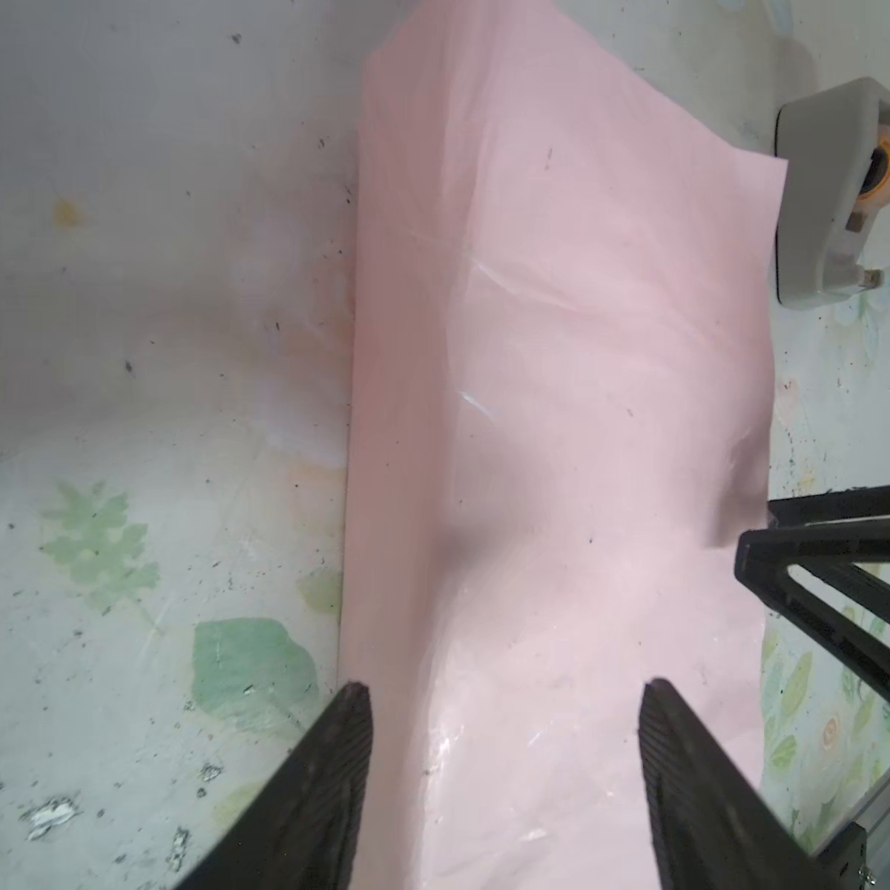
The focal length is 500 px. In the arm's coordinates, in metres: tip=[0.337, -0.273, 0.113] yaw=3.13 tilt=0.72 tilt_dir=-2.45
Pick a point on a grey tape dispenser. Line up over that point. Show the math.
Grey tape dispenser: pixel (825, 192)
Spot straight below the gripper: (443, 663)
Offset right in the image ≈ 0.277 m
Offset up in the image ≈ 0.178 m
Image right, in the arm's axes = (cos(yaw), sin(yaw)) = (cos(3.13), sin(3.13)) = (-1.000, 0.012)
Image up, in the arm's axes = (-sin(yaw), cos(yaw)) = (-0.012, -1.000)
Move = offset right · image right + offset up · image up = 0.277 · (-1.000, 0.012) + 0.178 · (-0.012, -1.000) = (-0.279, -0.175) m
New position = tip + move = (0.337, -0.273) + (-0.279, -0.175) = (0.058, -0.448) m
Distance to move = √((-0.279)² + (-0.175)²) = 0.329 m
Lined up to begin with (within 0.02 m)? 0.329 ≥ 0.02, so no
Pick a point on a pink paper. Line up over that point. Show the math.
Pink paper: pixel (555, 345)
Spot straight below the gripper: (443, 663)
Offset right in the image ≈ 0.024 m
Offset up in the image ≈ 0.068 m
Image right, in the arm's axes = (cos(yaw), sin(yaw)) = (cos(3.13), sin(3.13)) = (-1.000, 0.012)
Image up, in the arm's axes = (-sin(yaw), cos(yaw)) = (-0.012, -1.000)
Move = offset right · image right + offset up · image up = 0.024 · (-1.000, 0.012) + 0.068 · (-0.012, -1.000) = (-0.025, -0.068) m
New position = tip + move = (0.337, -0.273) + (-0.025, -0.068) = (0.312, -0.341) m
Distance to move = √((-0.025)² + (-0.068)²) = 0.072 m
Lined up to begin with (within 0.02 m)? 0.072 ≥ 0.02, so no
